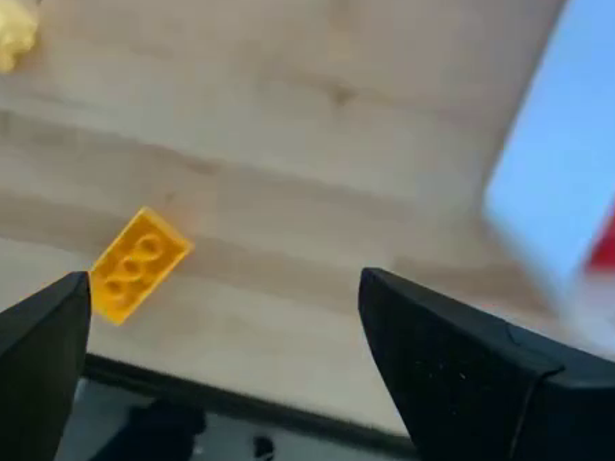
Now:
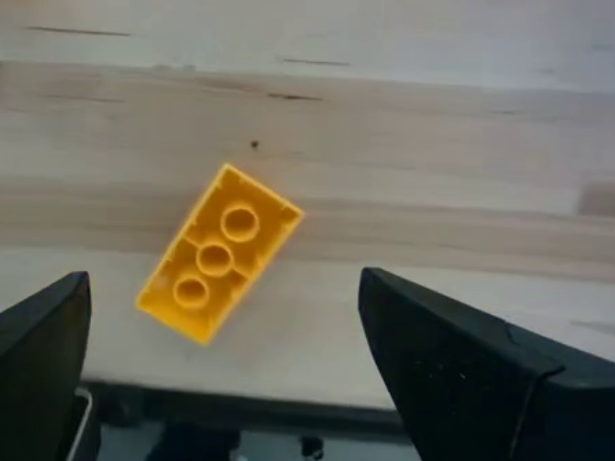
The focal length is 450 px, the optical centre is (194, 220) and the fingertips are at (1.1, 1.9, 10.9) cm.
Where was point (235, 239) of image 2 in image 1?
[145, 258]
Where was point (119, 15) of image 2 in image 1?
[90, 95]
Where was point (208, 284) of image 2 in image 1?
[124, 285]
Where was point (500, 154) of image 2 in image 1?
[332, 227]
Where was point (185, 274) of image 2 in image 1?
[110, 276]
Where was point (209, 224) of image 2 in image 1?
[128, 246]
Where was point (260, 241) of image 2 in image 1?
[161, 262]
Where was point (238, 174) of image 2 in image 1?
[150, 216]
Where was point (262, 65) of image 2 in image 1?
[179, 144]
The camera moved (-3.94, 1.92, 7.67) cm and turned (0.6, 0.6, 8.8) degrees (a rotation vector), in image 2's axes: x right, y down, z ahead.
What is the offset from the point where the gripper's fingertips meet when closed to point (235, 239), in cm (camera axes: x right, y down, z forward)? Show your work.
In image 1: (145, 258)
Lens distortion: small
With the camera's turn undone = (145, 258) rotated by (-0.6, -0.6, -8.8) degrees = (147, 270)
Parallax in x = 147 - 235 = -88 px
Pixels from centre = 147 - 194 = -47 px
Depth = (focal length * move right - pixels from centre * move ahead) / parallax = (450 * (-3.94) - (-47) * 7.67) / (-88) = (-1773 - (-360.49)) / (-88) = -1412.51 / (-88) = 16.1 cm
Right of the camera = (x - centre x) * depth / focal length = (235 - 194) * 16.1 / 450 = 1.5 cm
Down from the camera = (y - centre y) * depth / focal length = (239 - 220) * 16.1 / 450 = 0.7 cm
Offset = (right, down, depth) - fingertips = (1.5, 0.7, 16.1) - (1.1, 1.9, 10.9) = (0.4, -1.2, 5.2) cm
Would the fingertips close on that exact spot? no
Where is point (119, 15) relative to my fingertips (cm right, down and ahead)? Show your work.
In image 1: (90, 95)
Lens distortion: small
With the camera's turn undone = (90, 95) rotated by (-0.6, -0.6, -8.8) degrees = (68, 117)
Parallax in y = 117 - 15 = 102 px
Pixels from centre = 117 - 220 = -103 px
Depth = (focal length * move down - pixels from centre * move ahead) / parallax = (450 * 1.92 - (-103) * 7.67) / 102 = (864 - (-790.01)) / 102 = 1654.01 / 102 = 16.2 cm
Right of the camera = (x - centre x) * depth / focal length = (119 - 194) * 16.2 / 450 = -2.7 cm
Down from the camera = (y - centre y) * depth / focal length = (15 - 220) * 16.2 / 450 = -7.4 cm
Offset = (right, down, depth) - fingertips = (-2.7, -7.4, 16.2) - (1.1, 1.9, 10.9) = (-3.8, -9.3, 5.3) cm
Would the fingertips close on that exact spot? no
